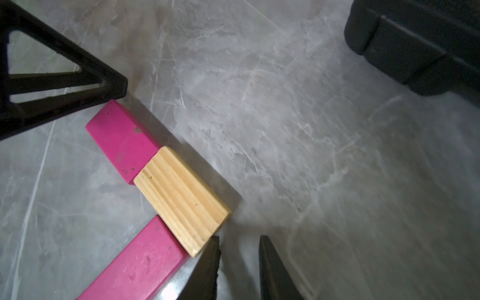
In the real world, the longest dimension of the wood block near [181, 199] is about 5.9cm.
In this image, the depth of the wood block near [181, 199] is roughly 10.0cm.
